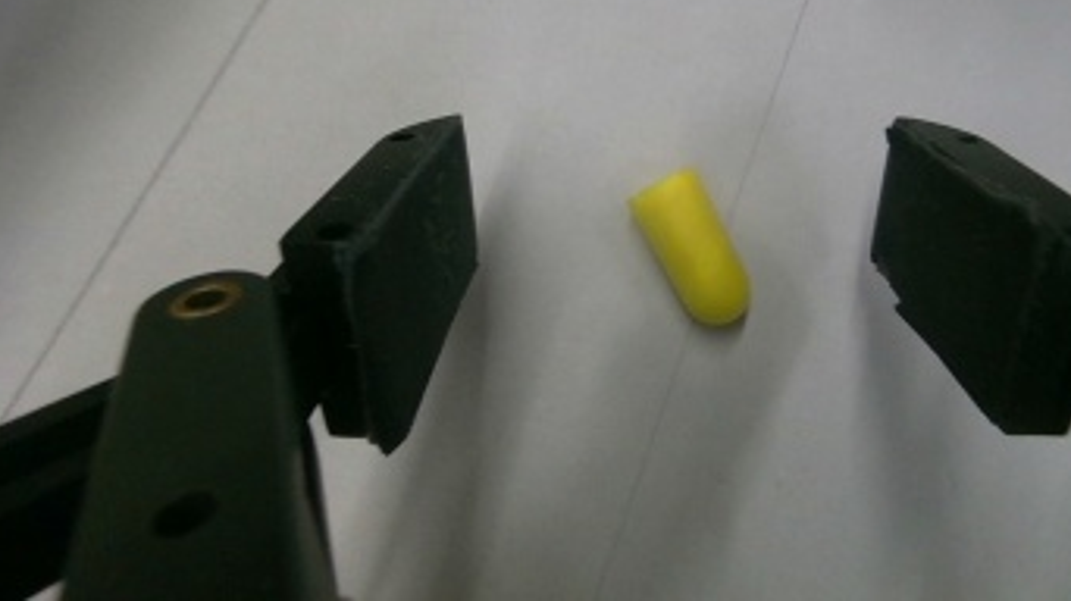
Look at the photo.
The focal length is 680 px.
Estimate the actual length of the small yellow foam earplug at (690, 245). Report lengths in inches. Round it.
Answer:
1 inch
